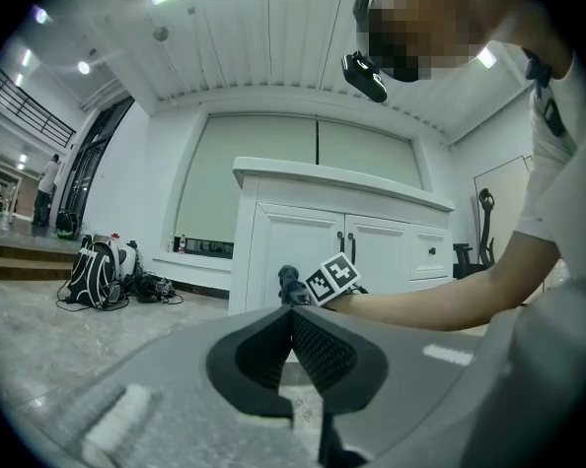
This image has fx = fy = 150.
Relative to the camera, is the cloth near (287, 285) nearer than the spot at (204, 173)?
yes
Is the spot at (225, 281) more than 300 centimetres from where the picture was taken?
no
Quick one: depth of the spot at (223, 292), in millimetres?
Estimated at 1296 millimetres.
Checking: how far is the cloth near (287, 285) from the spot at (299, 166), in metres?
They're about 0.352 metres apart.
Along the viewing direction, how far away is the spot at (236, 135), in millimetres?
Around 1783 millimetres.
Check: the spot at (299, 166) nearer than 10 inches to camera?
no
